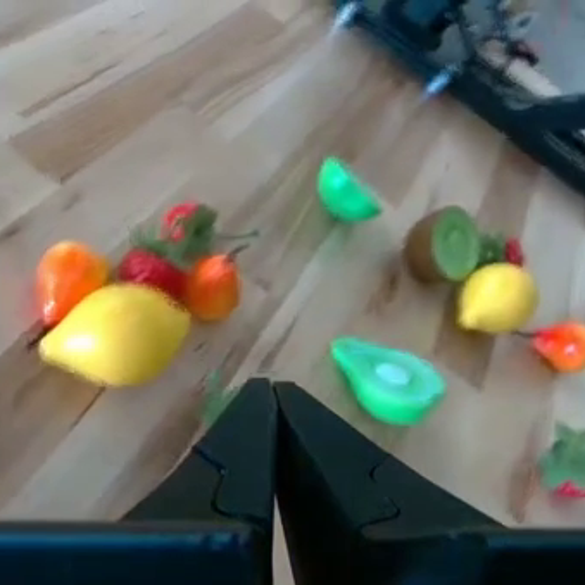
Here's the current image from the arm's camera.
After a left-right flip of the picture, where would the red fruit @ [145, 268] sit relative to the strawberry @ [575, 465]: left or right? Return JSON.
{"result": "right"}
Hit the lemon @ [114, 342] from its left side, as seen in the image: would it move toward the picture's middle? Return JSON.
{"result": "yes"}
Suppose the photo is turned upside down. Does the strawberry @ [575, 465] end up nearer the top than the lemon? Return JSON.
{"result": "yes"}
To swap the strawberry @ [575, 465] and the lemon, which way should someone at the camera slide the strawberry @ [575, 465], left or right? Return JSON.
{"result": "left"}
